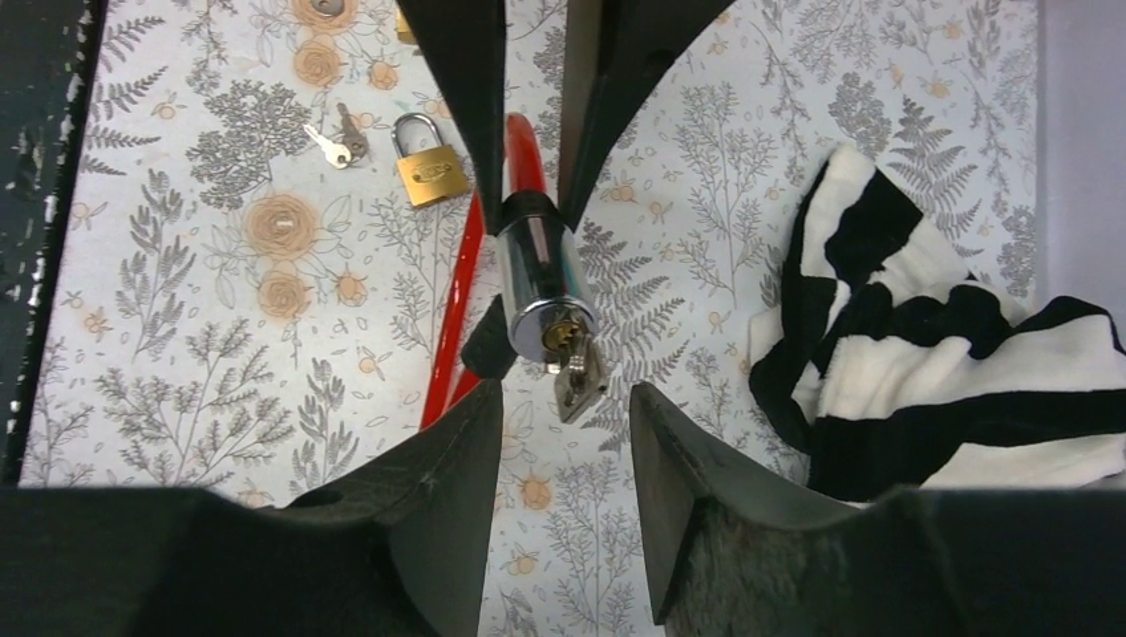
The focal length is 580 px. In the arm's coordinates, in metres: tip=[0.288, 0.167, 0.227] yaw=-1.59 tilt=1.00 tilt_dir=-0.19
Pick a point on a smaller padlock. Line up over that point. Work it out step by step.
Smaller padlock: at (432, 173)
Going straight down, the gripper lands at: (565, 395)
Offset right in the picture ≈ -0.033 m
Offset up in the picture ≈ 0.133 m
Picture right, in the arm's axes = (cos(yaw), sin(yaw)) = (cos(-1.59), sin(-1.59)) = (-0.019, -1.000)
Picture up, in the arm's axes = (-sin(yaw), cos(yaw)) = (1.000, -0.019)
Move = offset right · picture right + offset up · picture up = -0.033 · (-0.019, -1.000) + 0.133 · (1.000, -0.019) = (0.134, 0.030) m
Goal = tip + move = (0.288, 0.167) + (0.134, 0.030) = (0.422, 0.197) m
Distance to move = √(0.134² + 0.030²) = 0.137 m
Lined up already (within 0.02 m)? 0.137 ≥ 0.02, so no
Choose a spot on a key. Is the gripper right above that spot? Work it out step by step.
Key: at (337, 155)
Going straight down, the gripper lands at: (565, 395)
Offset right in the picture ≈ -0.090 m
Offset up in the picture ≈ 0.143 m
Picture right, in the arm's axes = (cos(yaw), sin(yaw)) = (cos(-1.59), sin(-1.59)) = (-0.019, -1.000)
Picture up, in the arm's axes = (-sin(yaw), cos(yaw)) = (1.000, -0.019)
Move = offset right · picture right + offset up · picture up = -0.090 · (-0.019, -1.000) + 0.143 · (1.000, -0.019) = (0.145, 0.087) m
Goal = tip + move = (0.288, 0.167) + (0.145, 0.087) = (0.433, 0.254) m
Distance to move = √(0.145² + 0.087²) = 0.169 m
Lined up (within 0.02 m)? 0.169 ≥ 0.02, so no
